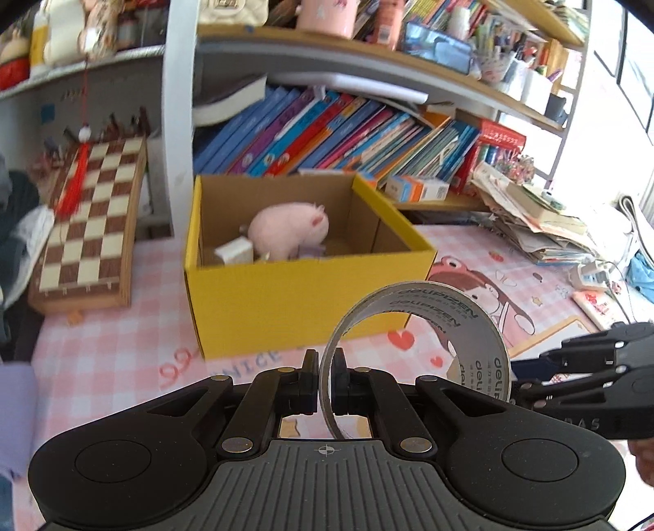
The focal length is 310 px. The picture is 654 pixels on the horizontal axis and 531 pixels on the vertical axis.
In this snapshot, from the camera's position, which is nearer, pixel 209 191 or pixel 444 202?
pixel 209 191

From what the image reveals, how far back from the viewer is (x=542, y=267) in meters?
0.577

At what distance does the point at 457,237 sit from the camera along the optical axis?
0.600m

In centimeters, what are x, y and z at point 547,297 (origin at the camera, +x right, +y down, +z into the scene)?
(42.8, 3.0, 48.4)

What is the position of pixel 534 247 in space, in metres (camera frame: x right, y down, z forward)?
(0.446, -0.075, 0.548)

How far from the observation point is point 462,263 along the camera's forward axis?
0.520 metres

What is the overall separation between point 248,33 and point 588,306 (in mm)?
788

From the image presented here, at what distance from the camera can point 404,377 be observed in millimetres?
312

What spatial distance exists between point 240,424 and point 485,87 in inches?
26.54

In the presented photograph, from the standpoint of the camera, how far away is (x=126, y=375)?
25.1 centimetres

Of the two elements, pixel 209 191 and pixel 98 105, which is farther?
pixel 98 105

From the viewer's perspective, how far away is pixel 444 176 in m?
0.672

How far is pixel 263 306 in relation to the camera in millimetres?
262

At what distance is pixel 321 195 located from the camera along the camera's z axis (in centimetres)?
44.2

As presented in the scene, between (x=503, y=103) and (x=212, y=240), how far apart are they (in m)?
0.745

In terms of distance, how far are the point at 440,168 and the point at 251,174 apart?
44.0 centimetres

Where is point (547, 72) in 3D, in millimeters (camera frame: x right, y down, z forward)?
(530, -508, 456)

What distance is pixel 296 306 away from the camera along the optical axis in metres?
0.276

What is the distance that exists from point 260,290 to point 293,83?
377 mm

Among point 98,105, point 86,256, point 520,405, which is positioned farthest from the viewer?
point 98,105

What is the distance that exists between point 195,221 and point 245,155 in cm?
25.8

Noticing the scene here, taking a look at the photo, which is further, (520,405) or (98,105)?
(98,105)

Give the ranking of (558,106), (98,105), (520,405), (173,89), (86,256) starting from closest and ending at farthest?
(520,405) < (86,256) < (173,89) < (98,105) < (558,106)
